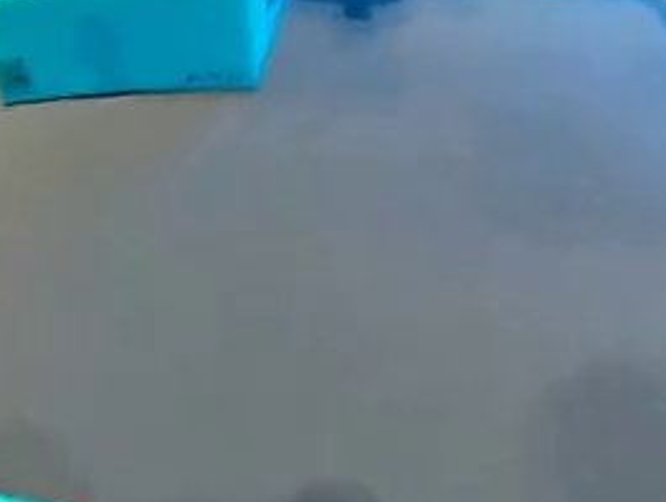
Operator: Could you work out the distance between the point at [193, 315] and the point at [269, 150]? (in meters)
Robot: 0.166 meters
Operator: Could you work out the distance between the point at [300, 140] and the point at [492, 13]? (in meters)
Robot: 0.349 meters
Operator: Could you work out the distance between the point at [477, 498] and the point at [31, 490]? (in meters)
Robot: 0.297 meters
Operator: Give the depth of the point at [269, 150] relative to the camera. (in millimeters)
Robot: 462 millimeters
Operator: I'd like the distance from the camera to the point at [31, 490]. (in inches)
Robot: 11.6 inches
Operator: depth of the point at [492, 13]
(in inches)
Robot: 24.7 inches
